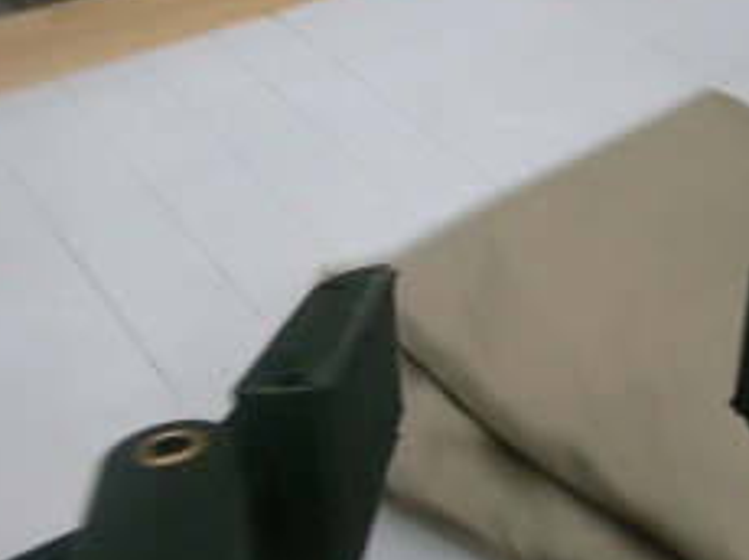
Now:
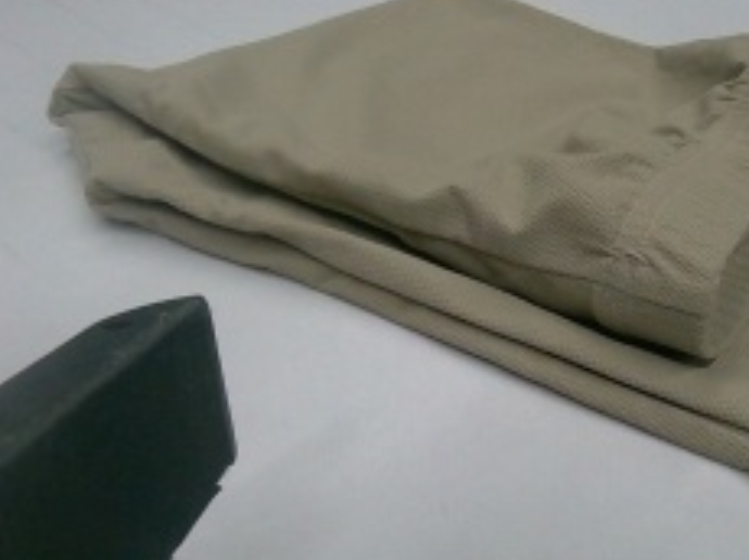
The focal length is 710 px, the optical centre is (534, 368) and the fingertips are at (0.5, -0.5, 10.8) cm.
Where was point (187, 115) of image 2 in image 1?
[464, 363]
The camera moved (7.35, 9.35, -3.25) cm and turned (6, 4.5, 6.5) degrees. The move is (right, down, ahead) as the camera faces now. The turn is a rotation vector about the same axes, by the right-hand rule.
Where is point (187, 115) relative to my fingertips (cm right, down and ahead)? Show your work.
Match in image 1: (464, 363)
Lens distortion: small
Without the rotation = (464, 363) rotated by (-6, -4.5, -6.5) degrees = (411, 449)
Parallax in y = 449 - 115 = 334 px
Pixels from centre = 449 - 368 = 81 px
Depth = (focal length * move down - pixels from centre * move ahead) / parallax = (710 * 9.35 - 81 * (-3.25)) / 334 = (6638.5 - (-263.25)) / 334 = 6901.75 / 334 = 20.7 cm
Right of the camera = (x - centre x) * depth / focal length = (187 - 534) * 20.7 / 710 = -10.1 cm
Down from the camera = (y - centre y) * depth / focal length = (115 - 368) * 20.7 / 710 = -7.4 cm
Offset = (right, down, depth) - fingertips = (-10.1, -7.4, 20.7) - (0.5, -0.5, 10.8) = (-10.6, -6.9, 9.9) cm
Between the fingers? no
